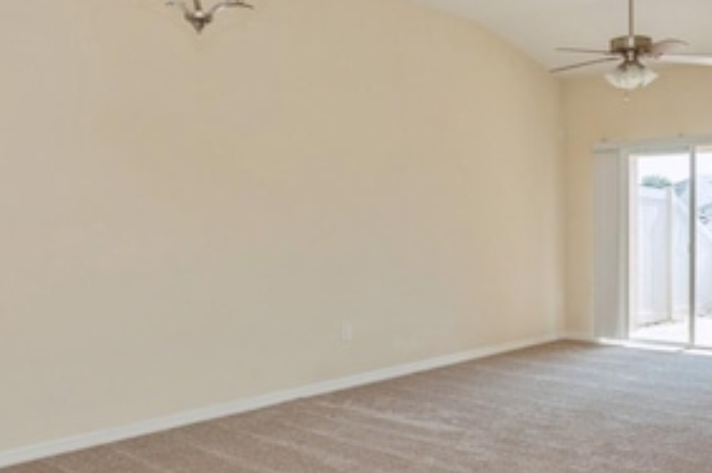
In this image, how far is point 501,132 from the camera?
731 cm

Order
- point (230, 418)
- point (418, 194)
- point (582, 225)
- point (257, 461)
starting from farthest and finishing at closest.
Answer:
1. point (582, 225)
2. point (418, 194)
3. point (230, 418)
4. point (257, 461)

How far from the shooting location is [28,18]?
440 centimetres

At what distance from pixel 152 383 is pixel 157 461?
0.72 meters

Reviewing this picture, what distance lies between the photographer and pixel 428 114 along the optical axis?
6561mm

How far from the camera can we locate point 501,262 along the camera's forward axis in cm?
732

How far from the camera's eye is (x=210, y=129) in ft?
16.9

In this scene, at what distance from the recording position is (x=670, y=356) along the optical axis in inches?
267

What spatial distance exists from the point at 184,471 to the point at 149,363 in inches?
39.0

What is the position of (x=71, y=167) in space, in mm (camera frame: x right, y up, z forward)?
(-1504, 378, 4568)

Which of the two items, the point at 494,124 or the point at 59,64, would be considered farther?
the point at 494,124

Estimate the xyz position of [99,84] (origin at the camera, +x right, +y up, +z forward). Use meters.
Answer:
(-1.39, 0.85, 4.66)

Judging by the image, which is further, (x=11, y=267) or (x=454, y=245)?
(x=454, y=245)

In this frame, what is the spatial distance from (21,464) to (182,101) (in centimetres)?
218

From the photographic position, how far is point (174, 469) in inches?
162

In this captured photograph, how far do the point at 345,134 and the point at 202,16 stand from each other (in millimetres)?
2479

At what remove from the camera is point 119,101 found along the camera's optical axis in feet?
15.6

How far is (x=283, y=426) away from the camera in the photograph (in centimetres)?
486

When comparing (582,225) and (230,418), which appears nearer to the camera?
(230,418)

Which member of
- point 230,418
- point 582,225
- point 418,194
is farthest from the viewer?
point 582,225

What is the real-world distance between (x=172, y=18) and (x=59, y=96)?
834 millimetres

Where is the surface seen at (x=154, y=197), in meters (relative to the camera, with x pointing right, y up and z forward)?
(-1.15, 0.23, 4.90)

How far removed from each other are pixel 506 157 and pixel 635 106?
1.44 m
